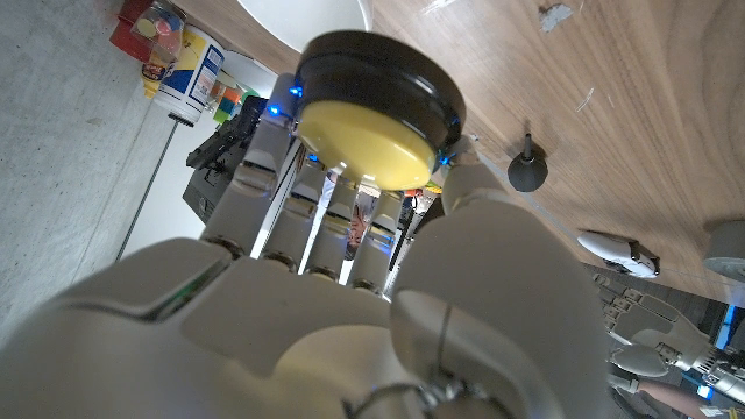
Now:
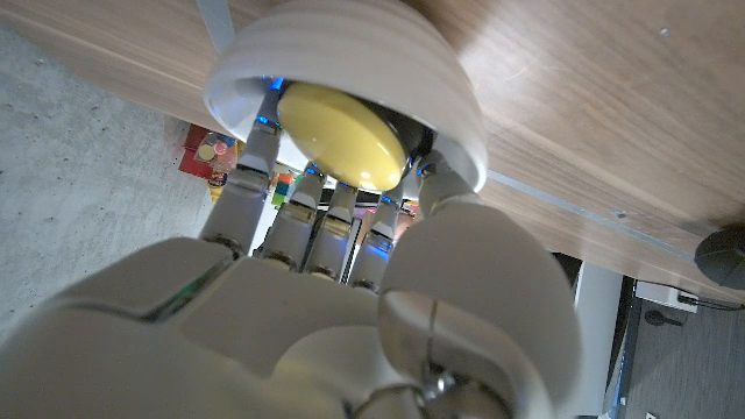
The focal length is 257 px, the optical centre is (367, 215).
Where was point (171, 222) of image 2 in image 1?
[94, 103]
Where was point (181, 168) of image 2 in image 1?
[112, 39]
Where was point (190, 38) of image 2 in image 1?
out of view
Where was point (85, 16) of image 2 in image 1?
out of view
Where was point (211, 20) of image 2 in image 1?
out of view
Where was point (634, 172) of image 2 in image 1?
[469, 87]
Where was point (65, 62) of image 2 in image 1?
out of view
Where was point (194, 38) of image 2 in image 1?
out of view
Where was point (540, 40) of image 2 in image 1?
out of view
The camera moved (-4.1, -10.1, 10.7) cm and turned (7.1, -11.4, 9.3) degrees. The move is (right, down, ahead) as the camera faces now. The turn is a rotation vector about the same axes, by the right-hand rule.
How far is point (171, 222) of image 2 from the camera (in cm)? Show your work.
In image 1: (94, 103)
Lens distortion: small, but non-square pixels can throw off triangulation
Depth ≈ 80.2 cm
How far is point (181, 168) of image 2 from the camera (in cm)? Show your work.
In image 1: (112, 39)
Lens distortion: small, but non-square pixels can throw off triangulation
Depth ≈ 67.3 cm
